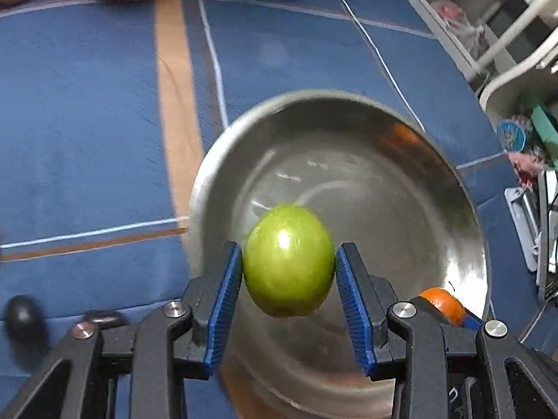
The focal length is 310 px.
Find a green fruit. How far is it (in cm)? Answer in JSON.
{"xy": [289, 256], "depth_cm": 11.0}
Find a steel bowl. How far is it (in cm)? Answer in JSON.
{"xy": [340, 155], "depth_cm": 24.1}
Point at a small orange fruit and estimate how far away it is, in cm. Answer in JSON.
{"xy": [457, 316], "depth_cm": 15.3}
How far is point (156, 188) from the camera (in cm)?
17.8
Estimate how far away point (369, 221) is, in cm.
22.7
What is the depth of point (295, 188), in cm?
21.6
